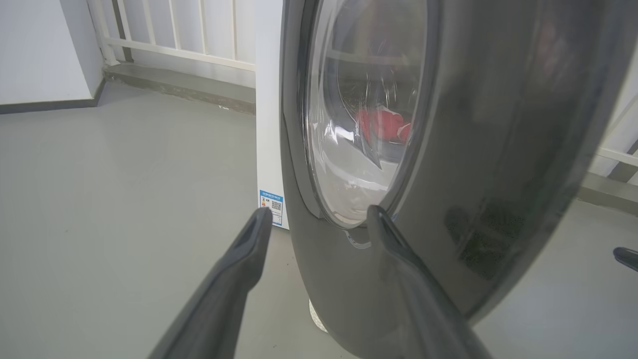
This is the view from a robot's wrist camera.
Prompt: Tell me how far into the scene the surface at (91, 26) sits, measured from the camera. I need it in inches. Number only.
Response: 48

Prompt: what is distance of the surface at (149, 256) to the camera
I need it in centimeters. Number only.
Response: 59

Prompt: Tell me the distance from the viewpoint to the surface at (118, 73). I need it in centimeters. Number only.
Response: 135

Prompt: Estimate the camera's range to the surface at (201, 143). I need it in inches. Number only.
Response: 41

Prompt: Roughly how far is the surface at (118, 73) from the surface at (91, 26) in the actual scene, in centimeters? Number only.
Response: 26

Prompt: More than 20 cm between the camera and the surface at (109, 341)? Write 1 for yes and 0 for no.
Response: 1

